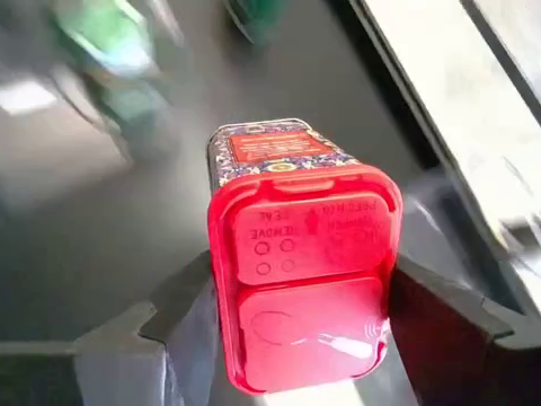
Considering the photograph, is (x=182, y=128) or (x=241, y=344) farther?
(x=182, y=128)

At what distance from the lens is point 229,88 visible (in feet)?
1.245

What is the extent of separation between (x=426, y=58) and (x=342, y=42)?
0.104 meters

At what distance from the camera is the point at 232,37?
1.294 ft

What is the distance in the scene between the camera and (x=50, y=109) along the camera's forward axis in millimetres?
334

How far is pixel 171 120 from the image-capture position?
0.357 meters

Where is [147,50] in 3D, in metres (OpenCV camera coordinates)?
(-0.087, -0.108, 0.257)

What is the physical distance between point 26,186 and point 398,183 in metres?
0.359

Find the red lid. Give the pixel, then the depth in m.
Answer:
(224,271), 0.087 m

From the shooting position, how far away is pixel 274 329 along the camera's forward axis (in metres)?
0.093

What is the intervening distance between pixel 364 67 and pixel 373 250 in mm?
380

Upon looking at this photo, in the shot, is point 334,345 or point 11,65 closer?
point 334,345

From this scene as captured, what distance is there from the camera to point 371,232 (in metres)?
0.087

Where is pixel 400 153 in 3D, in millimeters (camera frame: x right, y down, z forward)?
(144, -54, 405)

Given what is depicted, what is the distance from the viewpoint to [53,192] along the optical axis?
31.7 centimetres

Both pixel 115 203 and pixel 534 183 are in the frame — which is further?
pixel 534 183

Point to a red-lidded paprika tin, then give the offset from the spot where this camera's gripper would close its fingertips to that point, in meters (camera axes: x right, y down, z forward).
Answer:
(298, 241), offset (-0.004, -0.010, -0.024)

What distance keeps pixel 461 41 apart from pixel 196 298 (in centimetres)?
50.9

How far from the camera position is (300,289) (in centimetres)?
9.0
